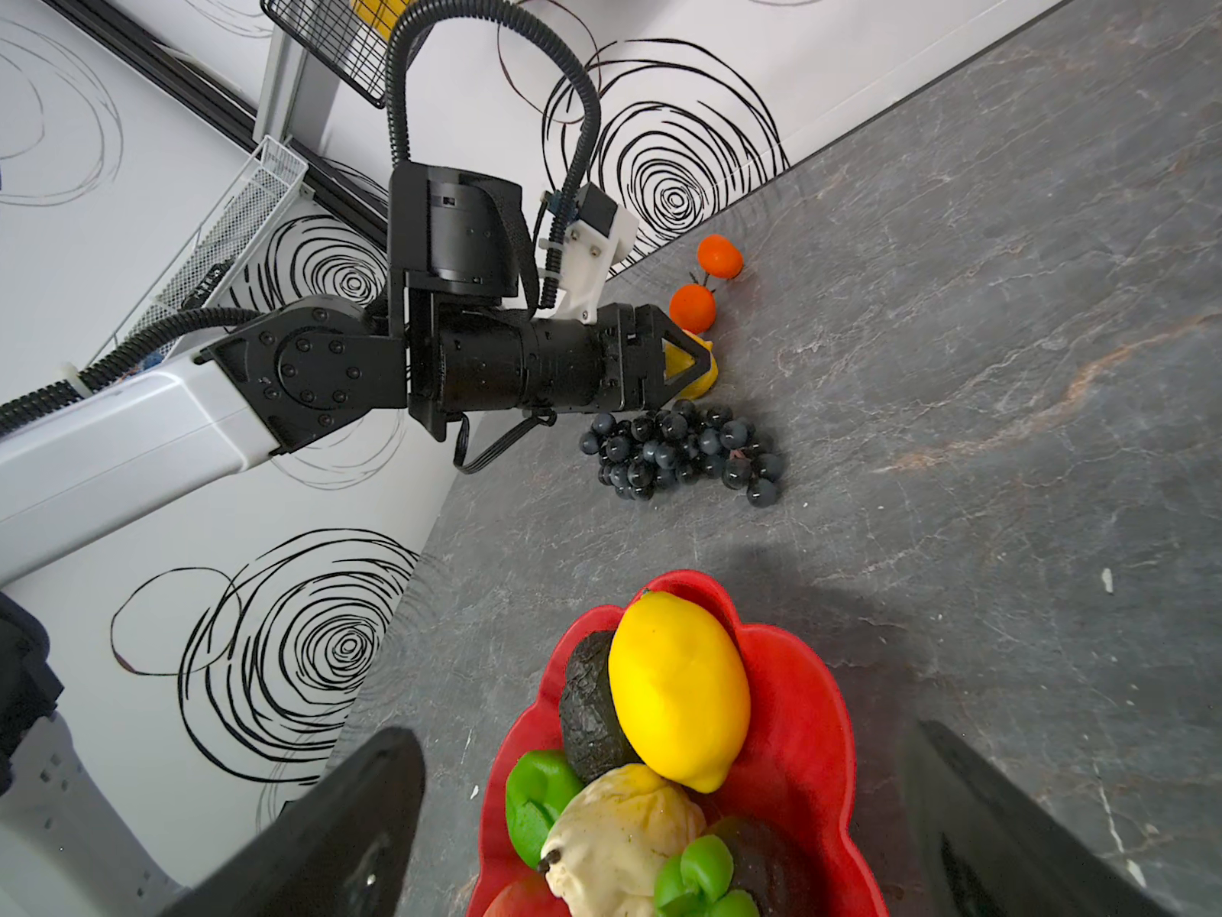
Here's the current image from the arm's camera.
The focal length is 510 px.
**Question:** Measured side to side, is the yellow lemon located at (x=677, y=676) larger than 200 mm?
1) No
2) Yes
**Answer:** 1) No

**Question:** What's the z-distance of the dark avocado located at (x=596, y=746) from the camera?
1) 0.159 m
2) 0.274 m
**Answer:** 2) 0.274 m

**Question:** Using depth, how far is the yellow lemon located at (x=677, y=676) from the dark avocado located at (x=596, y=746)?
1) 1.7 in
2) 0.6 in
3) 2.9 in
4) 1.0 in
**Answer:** 3) 2.9 in

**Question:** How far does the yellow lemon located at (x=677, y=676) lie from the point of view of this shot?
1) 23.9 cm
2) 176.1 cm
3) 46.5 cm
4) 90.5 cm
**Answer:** 1) 23.9 cm

